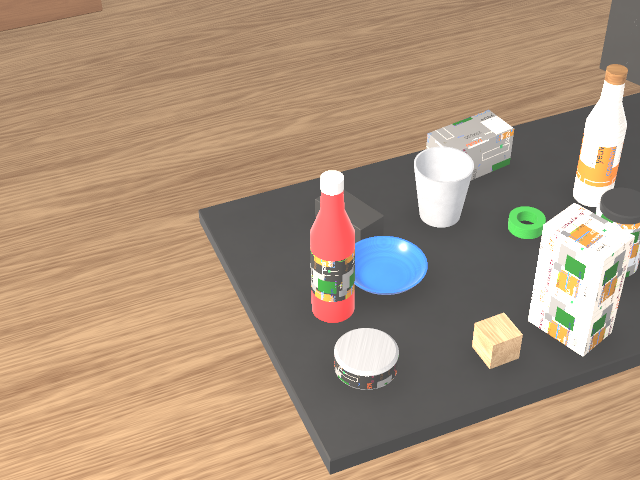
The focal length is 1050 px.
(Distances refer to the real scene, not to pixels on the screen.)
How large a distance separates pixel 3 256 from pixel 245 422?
796 mm

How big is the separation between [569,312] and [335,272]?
12.29 inches

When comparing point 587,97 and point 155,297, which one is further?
point 587,97

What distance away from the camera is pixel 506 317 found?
1399mm

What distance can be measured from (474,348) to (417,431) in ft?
0.529

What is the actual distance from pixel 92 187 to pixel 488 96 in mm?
1146

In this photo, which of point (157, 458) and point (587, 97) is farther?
point (587, 97)

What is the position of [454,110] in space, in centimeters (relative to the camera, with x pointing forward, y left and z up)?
(296.6, -37.9, 36.5)

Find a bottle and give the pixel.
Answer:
(332, 253)

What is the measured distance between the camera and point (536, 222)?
1.586m

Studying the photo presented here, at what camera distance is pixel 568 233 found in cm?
132.7

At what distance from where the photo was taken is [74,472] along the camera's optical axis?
2044mm

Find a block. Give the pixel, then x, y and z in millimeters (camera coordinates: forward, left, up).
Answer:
(497,340), at (1367, -231, -131)

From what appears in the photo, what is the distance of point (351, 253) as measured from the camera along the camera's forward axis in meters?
1.392

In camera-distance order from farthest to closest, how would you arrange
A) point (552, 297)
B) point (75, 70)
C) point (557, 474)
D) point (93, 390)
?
point (75, 70)
point (93, 390)
point (557, 474)
point (552, 297)

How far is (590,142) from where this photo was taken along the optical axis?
1575 millimetres

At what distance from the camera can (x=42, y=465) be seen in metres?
2.058

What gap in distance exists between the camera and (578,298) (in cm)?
135.7

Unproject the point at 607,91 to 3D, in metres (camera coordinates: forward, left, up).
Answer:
(1.525, -0.417, 0.215)
